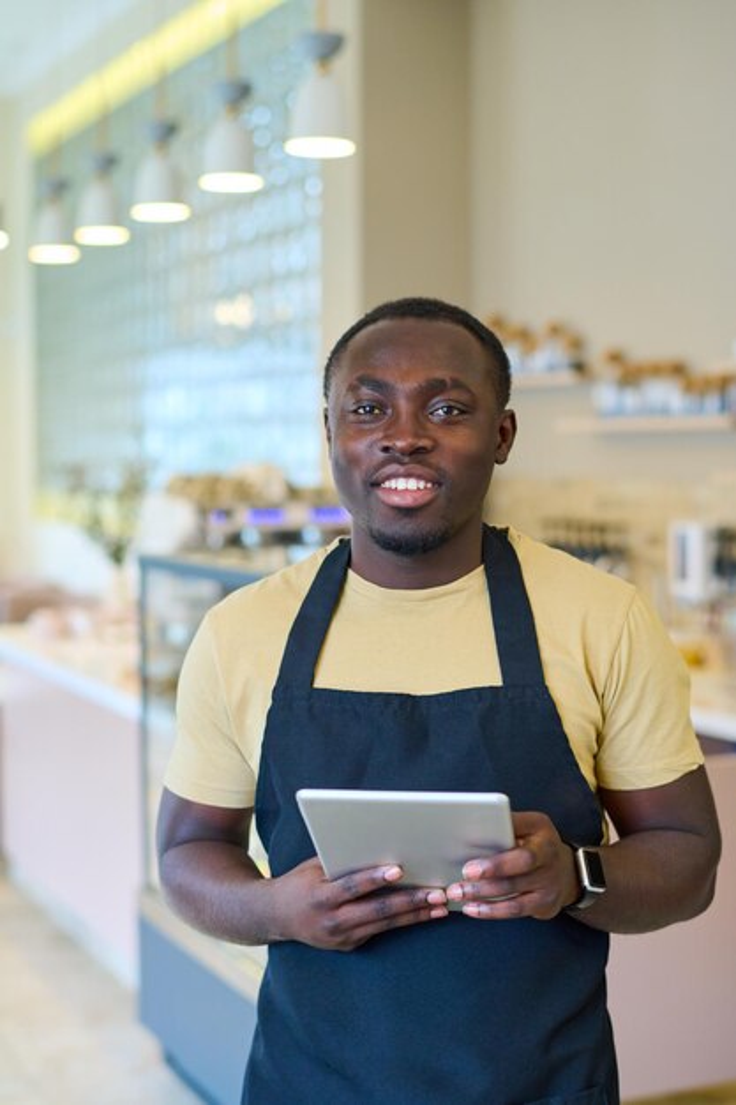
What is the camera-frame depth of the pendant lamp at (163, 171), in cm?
514.1
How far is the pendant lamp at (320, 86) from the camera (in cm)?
430.9
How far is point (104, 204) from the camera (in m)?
5.469
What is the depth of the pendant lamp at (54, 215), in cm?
583.2
